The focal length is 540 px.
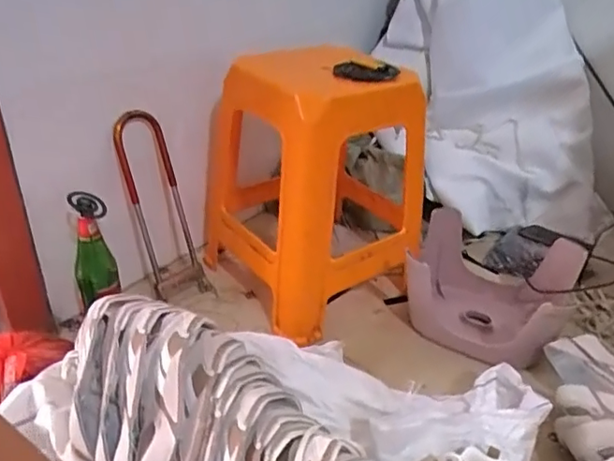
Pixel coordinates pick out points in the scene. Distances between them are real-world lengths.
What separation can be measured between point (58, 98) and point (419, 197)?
0.686m

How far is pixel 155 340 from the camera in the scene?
2.197ft

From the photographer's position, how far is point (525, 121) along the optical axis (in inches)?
55.97

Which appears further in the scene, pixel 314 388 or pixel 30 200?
pixel 30 200

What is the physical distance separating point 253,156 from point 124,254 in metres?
0.317

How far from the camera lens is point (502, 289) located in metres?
1.115

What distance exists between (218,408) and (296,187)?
0.426 m

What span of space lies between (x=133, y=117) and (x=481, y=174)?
0.847 metres

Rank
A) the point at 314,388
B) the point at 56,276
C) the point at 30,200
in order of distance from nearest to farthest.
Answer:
the point at 314,388 < the point at 30,200 < the point at 56,276

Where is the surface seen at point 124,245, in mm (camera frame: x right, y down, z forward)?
(-351, 28, 1046)

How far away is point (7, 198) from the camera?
0.881 metres

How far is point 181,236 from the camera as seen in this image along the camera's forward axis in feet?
3.588

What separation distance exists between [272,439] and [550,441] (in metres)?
0.507

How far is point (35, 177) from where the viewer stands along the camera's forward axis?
83.2 cm

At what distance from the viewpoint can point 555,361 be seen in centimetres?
94.8

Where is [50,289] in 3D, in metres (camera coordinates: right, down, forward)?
(-0.468, 0.107, 0.988)

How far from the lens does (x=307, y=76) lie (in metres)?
1.011

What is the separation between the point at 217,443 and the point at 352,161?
2.900 feet

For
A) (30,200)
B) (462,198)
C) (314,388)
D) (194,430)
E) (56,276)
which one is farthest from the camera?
(462,198)

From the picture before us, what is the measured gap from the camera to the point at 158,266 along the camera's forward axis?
113.6 cm

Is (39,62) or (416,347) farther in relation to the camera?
(416,347)

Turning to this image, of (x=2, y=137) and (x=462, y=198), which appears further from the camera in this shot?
(x=462, y=198)

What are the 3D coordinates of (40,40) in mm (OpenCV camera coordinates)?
(-289, -206, 589)
